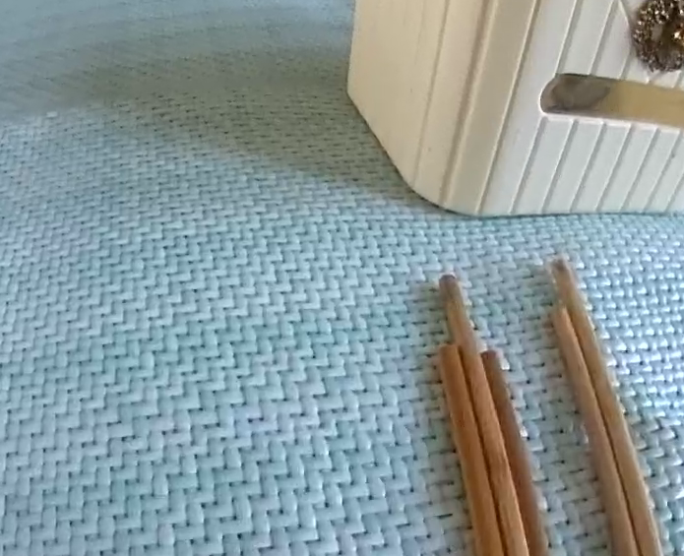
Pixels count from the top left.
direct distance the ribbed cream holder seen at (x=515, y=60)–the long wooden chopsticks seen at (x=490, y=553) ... 0.153 m
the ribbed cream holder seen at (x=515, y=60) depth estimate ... 0.191 m
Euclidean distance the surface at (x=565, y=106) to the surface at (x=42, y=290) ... 0.196 m
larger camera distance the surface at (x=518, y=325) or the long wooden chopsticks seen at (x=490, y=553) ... The surface at (x=518, y=325)
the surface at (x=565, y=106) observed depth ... 0.209 m
